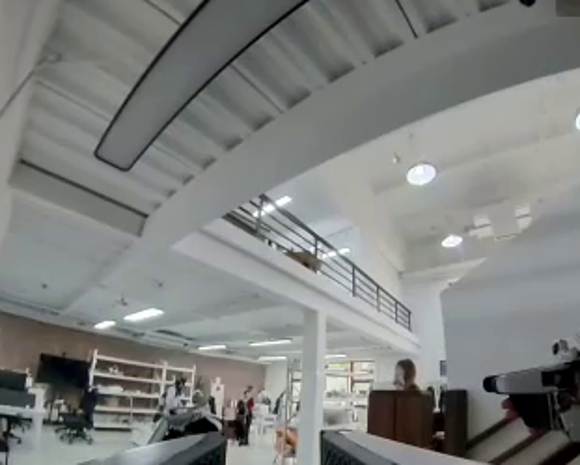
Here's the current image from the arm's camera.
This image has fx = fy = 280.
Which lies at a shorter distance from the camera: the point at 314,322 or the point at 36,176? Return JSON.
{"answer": "point at 36,176"}
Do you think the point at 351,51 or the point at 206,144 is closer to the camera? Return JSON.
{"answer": "point at 351,51"}
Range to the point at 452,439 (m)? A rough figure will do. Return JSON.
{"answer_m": 1.4}
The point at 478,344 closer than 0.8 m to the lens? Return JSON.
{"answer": false}
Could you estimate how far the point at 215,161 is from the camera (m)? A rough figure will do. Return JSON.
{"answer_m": 1.8}
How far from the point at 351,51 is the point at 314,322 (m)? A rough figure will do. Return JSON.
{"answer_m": 3.3}
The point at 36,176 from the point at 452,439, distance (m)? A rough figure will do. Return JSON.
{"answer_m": 3.4}
